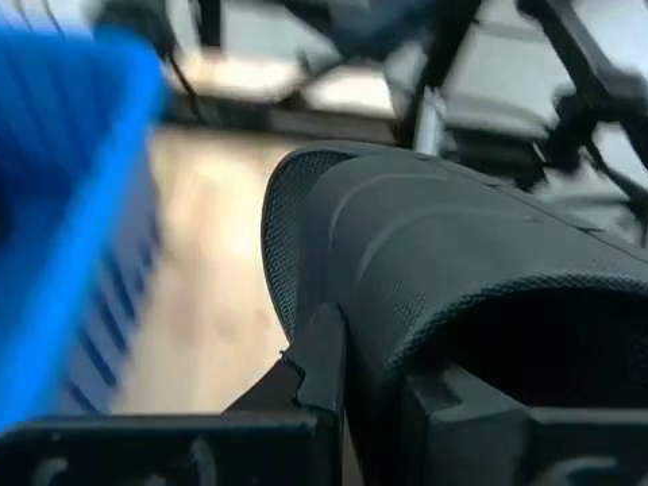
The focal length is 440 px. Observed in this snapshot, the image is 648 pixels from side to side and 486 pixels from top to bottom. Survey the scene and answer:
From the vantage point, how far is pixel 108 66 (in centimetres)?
32.5

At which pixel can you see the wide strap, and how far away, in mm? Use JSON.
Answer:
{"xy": [367, 324], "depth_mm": 88}

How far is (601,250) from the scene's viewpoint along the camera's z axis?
9.0 centimetres

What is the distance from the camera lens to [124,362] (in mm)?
351

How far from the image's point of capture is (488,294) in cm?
7.5

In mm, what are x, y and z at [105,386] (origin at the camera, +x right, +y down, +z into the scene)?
(-159, 104, 310)

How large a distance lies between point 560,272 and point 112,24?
0.526 metres

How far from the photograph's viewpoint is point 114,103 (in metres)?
0.347

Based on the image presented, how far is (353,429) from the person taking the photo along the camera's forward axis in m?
0.090

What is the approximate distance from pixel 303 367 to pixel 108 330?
27.7 cm

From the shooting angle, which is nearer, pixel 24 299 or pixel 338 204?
pixel 338 204

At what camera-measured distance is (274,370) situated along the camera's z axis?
70 mm

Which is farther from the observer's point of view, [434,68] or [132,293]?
[434,68]

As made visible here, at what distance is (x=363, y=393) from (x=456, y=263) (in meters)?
0.031

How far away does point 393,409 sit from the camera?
7.1 cm

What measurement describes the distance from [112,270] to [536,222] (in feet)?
0.902

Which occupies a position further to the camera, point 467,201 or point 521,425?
point 467,201

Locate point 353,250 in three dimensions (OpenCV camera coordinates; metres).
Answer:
(0.007, 0.002, 0.105)
